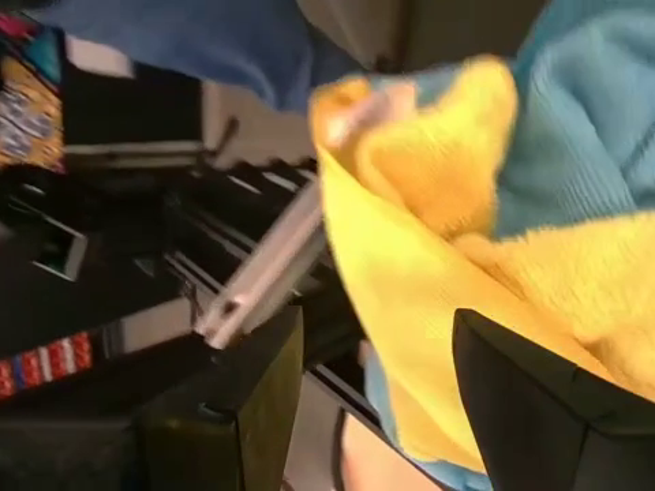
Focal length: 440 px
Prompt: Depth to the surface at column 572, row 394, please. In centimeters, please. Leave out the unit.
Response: 6.3

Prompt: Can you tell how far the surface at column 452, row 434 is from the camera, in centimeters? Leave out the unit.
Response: 13.6

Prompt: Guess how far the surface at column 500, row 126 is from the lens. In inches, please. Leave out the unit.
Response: 5.8

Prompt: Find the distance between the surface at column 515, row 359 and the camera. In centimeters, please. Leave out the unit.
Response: 7.6

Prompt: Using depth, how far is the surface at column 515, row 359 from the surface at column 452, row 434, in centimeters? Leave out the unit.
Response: 7.2

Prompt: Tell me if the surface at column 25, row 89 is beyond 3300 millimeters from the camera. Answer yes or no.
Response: No.

